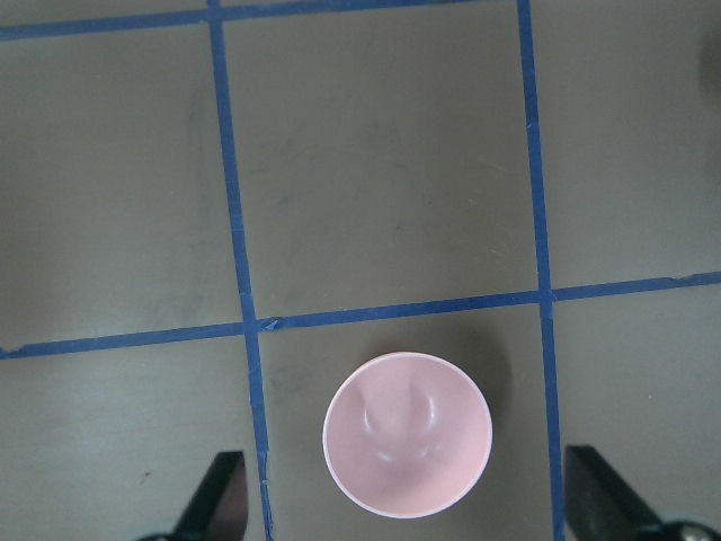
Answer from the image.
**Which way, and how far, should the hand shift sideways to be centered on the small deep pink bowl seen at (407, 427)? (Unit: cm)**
right: 2.1

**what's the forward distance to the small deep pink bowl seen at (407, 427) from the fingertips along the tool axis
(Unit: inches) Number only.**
9.9

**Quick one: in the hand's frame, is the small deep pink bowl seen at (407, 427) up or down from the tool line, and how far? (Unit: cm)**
down: 9.3

